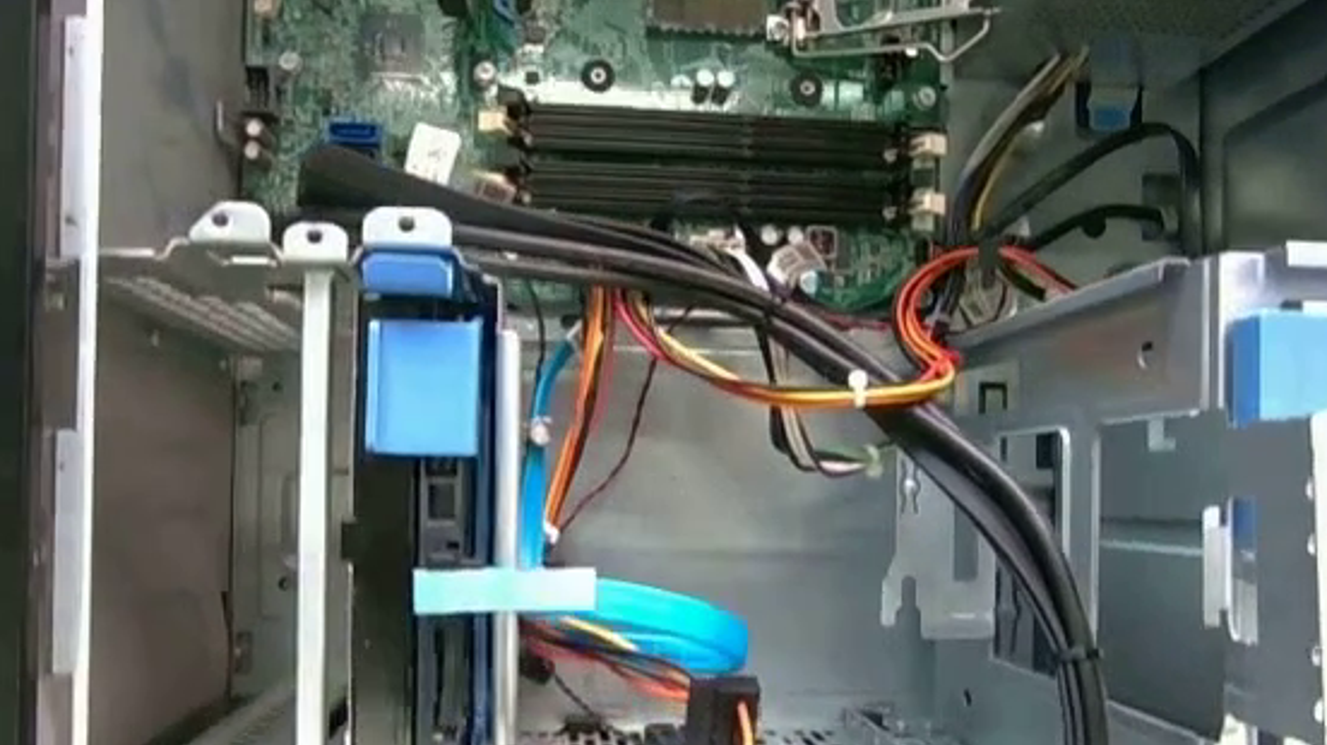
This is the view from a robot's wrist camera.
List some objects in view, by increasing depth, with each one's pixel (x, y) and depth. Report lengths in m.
blue flat cable: [695, 635]; 0.188 m
red and yellow wire: [568, 638]; 0.239 m
red and yellow wire: [597, 328]; 0.274 m

